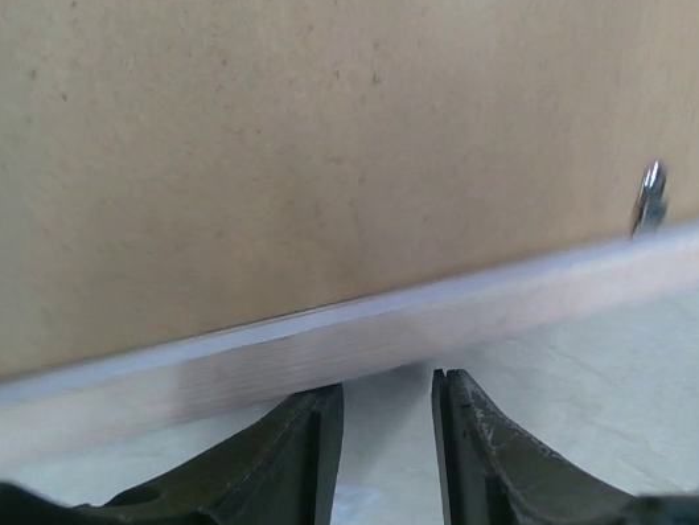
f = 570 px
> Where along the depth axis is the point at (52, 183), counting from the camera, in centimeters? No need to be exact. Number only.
12
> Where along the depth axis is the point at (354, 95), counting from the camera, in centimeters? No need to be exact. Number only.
13
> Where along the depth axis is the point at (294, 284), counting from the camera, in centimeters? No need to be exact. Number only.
14
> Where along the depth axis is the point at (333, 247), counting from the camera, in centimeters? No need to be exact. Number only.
14
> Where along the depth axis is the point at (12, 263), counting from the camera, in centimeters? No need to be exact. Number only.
12
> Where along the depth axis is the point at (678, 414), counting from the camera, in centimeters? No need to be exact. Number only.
18
